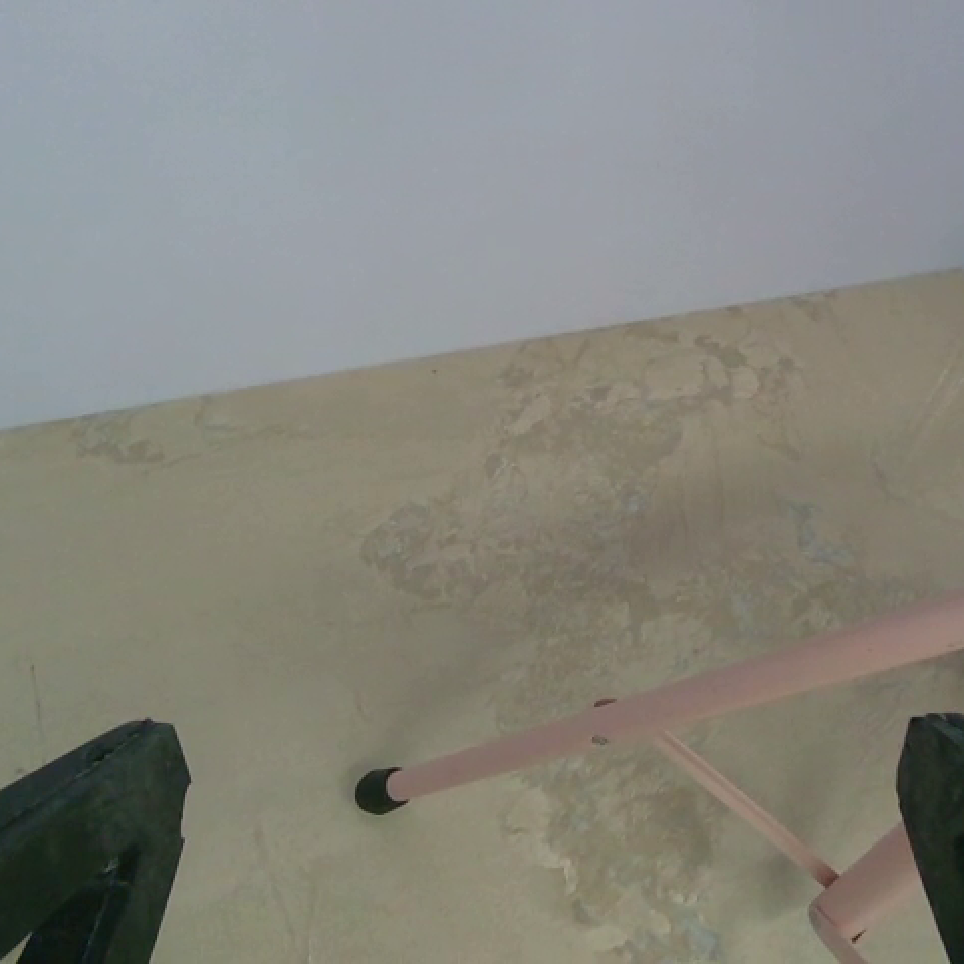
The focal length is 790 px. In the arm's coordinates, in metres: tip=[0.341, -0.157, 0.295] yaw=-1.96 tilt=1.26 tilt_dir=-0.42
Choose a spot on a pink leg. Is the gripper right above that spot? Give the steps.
Pink leg: pixel (732, 693)
Going straight down, the gripper lands: below the picture
Gap right in the picture ≈ 0.063 m
Gap up in the picture ≈ 0.072 m
Picture right, in the arm's axes = (cos(yaw), sin(yaw)) = (cos(-1.96), sin(-1.96)) = (-0.379, -0.925)
Picture up, in the arm's axes = (-sin(yaw), cos(yaw)) = (0.925, -0.379)
Move = gap right × picture right + gap up × picture up = 0.063 × (-0.379, -0.925) + 0.072 × (0.925, -0.379) = (0.043, -0.086) m
New position = tip + move = (0.341, -0.157) + (0.043, -0.086) = (0.384, -0.243) m
Length of the move = √(0.043² + (-0.086)²) = 0.096 m
Lined up (within 0.02 m)? 0.096 ≥ 0.02, so no
